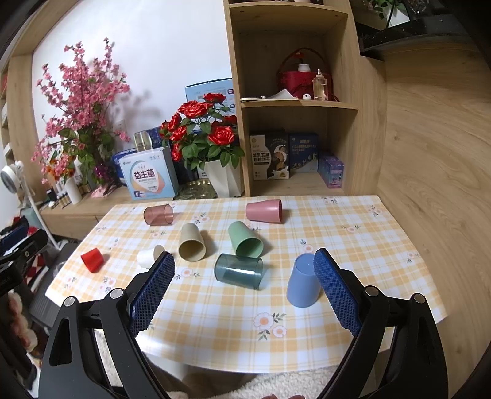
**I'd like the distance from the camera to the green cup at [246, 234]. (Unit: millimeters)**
The green cup at [246, 234] sits about 445 millimeters away.

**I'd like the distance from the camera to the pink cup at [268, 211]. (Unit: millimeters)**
The pink cup at [268, 211] sits about 552 millimeters away.

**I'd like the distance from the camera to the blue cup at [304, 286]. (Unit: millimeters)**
The blue cup at [304, 286] sits about 301 millimeters away.

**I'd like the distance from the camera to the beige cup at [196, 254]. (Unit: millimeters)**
The beige cup at [196, 254] sits about 492 millimeters away.

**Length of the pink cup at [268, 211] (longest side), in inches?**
It comes to about 4.3 inches.

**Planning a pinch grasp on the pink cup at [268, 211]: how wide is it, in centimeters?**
Best guess: 6.3 centimeters.

